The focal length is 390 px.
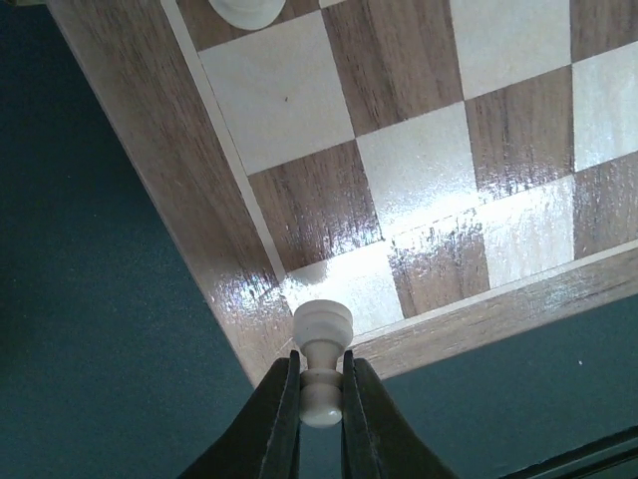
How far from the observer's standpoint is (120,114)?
91 millimetres

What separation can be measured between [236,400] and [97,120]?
11.7cm

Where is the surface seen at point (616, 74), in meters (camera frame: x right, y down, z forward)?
(0.079, -0.045, 0.103)

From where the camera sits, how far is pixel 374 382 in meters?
0.075

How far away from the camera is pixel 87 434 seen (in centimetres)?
15.9

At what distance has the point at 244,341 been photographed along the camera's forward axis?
123 millimetres

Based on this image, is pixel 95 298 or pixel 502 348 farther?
pixel 502 348

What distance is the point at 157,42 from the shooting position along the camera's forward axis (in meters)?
0.086

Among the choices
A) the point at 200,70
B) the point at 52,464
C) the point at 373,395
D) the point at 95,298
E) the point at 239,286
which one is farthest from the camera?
the point at 52,464

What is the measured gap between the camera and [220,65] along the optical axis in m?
0.090

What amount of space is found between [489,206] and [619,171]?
4.1 centimetres

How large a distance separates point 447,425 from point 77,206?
0.599ft

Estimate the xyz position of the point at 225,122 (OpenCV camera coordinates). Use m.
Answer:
(-0.023, -0.029, 0.095)

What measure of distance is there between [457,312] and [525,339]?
6.6 centimetres

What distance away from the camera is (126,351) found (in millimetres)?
145

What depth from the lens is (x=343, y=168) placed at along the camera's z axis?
0.104 m

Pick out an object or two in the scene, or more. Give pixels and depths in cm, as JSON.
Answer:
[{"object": "board", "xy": [180, 180], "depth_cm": 9.9}, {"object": "cream pawn", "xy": [321, 334], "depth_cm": 9.8}]

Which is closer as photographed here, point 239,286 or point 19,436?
point 239,286
